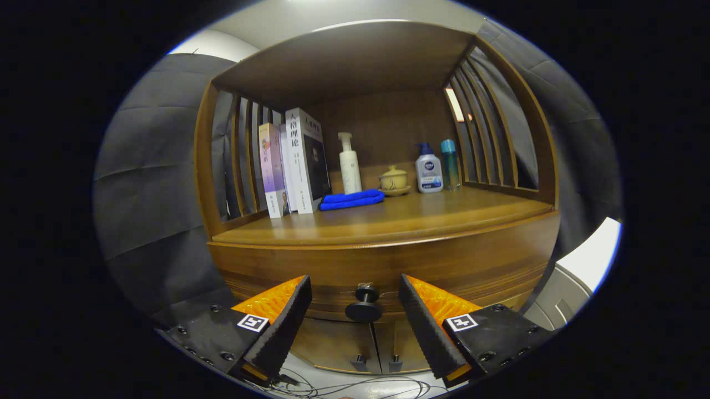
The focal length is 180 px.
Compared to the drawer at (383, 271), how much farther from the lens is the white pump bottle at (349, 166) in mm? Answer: 250 mm
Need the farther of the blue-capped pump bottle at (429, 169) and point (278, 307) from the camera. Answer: the blue-capped pump bottle at (429, 169)
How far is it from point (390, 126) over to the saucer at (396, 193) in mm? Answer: 248 mm
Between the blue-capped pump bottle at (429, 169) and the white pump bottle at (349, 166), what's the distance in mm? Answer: 194 mm
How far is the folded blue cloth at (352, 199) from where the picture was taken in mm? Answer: 385 mm
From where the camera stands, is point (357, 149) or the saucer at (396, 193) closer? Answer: the saucer at (396, 193)
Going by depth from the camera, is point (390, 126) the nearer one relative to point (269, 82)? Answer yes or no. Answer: no
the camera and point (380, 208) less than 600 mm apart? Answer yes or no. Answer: yes
